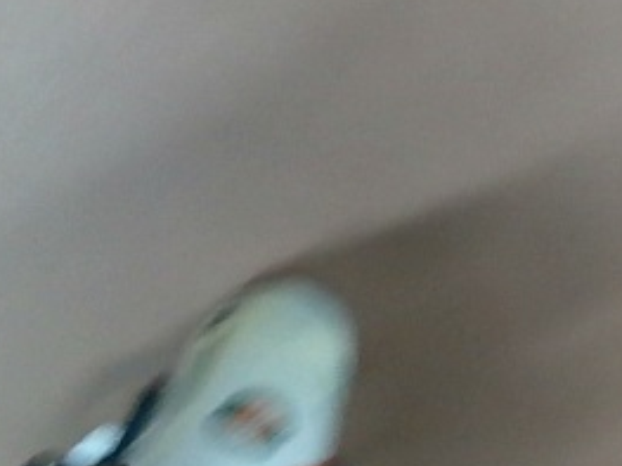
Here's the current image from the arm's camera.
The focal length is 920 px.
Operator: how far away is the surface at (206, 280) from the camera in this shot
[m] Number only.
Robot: 0.469
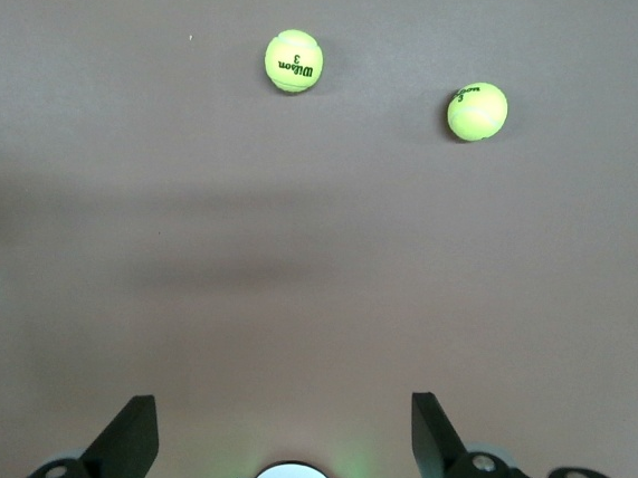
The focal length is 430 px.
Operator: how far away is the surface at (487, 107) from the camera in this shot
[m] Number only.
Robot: 0.500
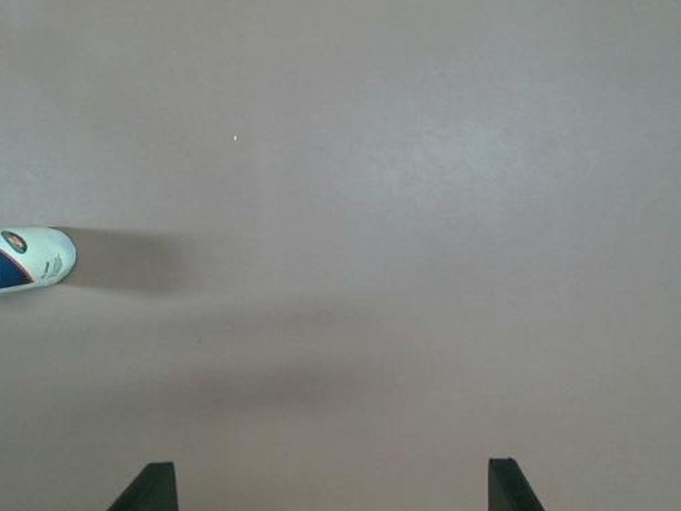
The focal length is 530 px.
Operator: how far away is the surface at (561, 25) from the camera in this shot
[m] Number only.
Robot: 0.636
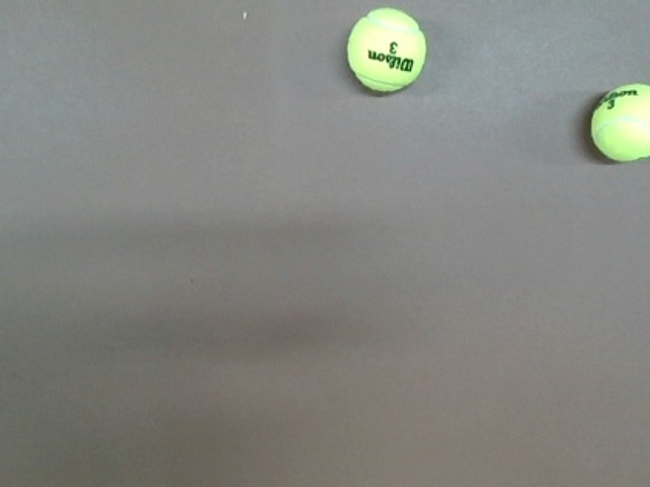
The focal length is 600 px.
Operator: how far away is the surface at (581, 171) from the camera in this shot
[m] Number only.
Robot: 0.563
